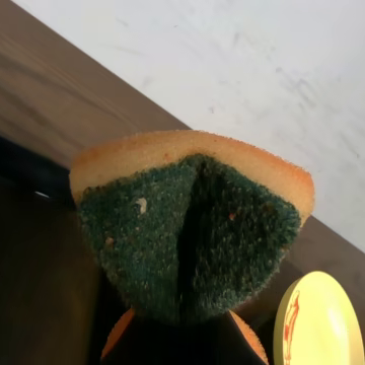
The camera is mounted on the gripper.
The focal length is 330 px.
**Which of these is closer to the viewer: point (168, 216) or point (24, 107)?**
point (168, 216)

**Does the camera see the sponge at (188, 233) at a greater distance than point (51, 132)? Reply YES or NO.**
NO

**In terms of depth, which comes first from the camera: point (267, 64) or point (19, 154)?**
point (19, 154)

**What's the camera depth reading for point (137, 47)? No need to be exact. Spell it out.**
thirty-seven centimetres

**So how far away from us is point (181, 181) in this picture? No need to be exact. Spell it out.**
six centimetres

